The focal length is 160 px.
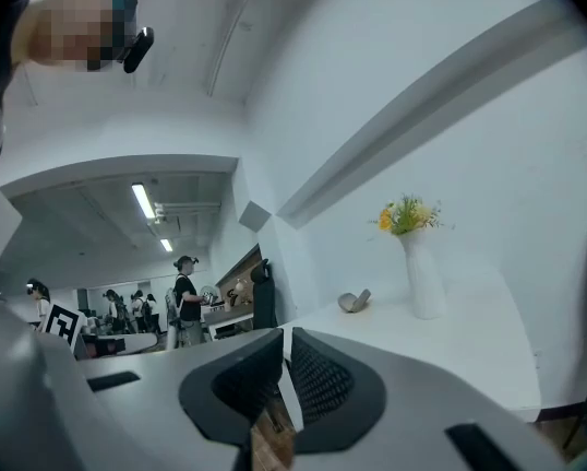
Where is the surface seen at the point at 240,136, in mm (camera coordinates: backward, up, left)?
(-1572, 1060, 557)

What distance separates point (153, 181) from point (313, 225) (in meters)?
3.13

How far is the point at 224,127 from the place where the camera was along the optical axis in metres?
1.50

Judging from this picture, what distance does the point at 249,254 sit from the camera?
2.19 meters

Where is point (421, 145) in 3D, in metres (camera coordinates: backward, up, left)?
(-0.564, 0.396, -0.553)

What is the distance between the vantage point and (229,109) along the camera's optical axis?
1.63 meters

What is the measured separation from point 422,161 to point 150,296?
22.114 feet

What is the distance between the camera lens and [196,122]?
4.409 ft

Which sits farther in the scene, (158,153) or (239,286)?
(239,286)

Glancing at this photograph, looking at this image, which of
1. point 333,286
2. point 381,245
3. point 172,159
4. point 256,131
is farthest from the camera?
point 256,131

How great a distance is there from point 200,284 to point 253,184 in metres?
5.34

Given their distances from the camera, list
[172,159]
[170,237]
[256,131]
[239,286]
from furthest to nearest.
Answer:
[170,237] > [239,286] > [256,131] > [172,159]

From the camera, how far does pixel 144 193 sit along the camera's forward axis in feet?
7.45

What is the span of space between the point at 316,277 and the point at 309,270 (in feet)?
0.30

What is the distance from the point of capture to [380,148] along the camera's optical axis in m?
0.73

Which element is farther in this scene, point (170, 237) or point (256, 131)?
point (170, 237)

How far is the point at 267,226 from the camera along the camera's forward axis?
1.39 m

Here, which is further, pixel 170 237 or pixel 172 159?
pixel 170 237

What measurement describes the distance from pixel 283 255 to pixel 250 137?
134.7cm

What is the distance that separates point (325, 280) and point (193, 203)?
10.910ft

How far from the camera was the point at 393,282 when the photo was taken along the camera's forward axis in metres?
0.72

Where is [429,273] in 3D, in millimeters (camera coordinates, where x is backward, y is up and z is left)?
(-349, -95, -353)

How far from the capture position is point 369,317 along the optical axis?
0.53 m
